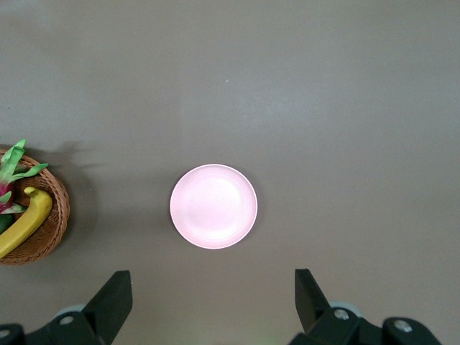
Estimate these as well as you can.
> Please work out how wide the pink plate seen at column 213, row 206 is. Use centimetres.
19.6 centimetres.
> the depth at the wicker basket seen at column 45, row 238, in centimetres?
61.7 centimetres.
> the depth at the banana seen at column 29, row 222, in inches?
23.0 inches.
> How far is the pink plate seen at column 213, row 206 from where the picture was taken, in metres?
0.644 metres.
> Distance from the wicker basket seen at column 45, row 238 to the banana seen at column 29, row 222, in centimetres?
5.5 centimetres.
